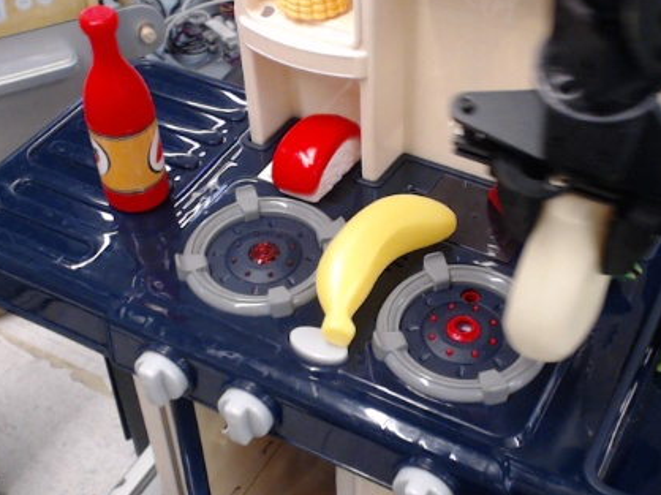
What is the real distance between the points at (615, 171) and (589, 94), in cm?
4.4
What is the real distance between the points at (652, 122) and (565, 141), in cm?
3.8
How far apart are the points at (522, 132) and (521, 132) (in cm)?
0.1
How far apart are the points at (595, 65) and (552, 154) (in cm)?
5.9
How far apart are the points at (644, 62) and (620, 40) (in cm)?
0.9
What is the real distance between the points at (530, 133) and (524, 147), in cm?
0.6
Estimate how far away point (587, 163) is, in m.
0.325
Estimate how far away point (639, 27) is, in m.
0.246
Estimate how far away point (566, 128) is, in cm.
31.3
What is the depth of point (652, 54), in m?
0.261
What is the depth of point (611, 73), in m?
0.274
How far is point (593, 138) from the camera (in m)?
0.311
